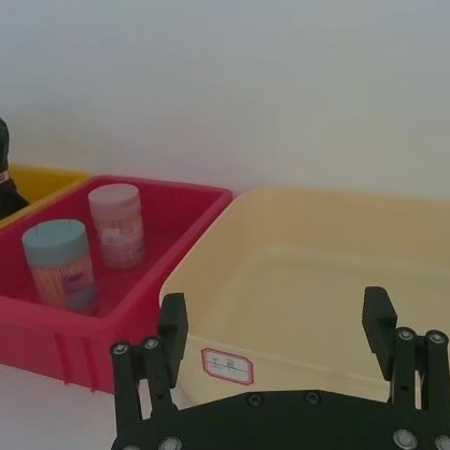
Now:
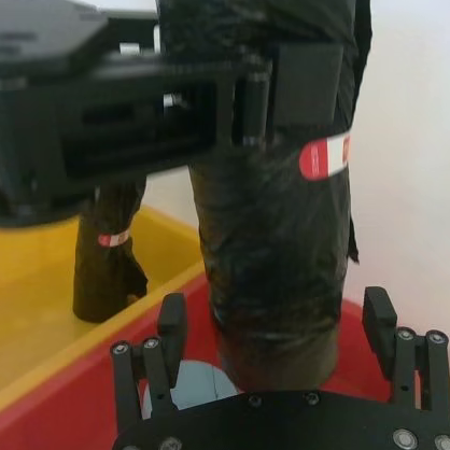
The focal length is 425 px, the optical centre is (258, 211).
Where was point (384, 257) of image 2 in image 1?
[192, 142]
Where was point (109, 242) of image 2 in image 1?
out of view
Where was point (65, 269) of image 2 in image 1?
out of view
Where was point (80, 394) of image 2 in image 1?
out of view
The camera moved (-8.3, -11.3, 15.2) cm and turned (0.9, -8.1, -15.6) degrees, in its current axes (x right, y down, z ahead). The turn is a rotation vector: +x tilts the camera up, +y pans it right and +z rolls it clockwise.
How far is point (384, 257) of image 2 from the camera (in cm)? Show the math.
Same point in image 1: (192, 142)
Lens distortion: small
Without the rotation = (192, 142) rotated by (-0.9, 8.1, 15.6) degrees = (272, 142)
Disparity in y = 142 − 257 = -115 px
Pixels from centre = 142 − 211 = -69 px
Depth = (focal length × move down − pixels from centre × move ahead) / disparity = (425 × (-11.3) − (-69) × 15.2) / (-115) = (-4802.5 − (-1048.8)) / (-115) = -3753.7 / (-115) = 32.6 cm
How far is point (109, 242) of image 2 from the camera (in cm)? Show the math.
Same point in image 1: out of view, so can't triangulate
Depth ≈ 32.4 cm
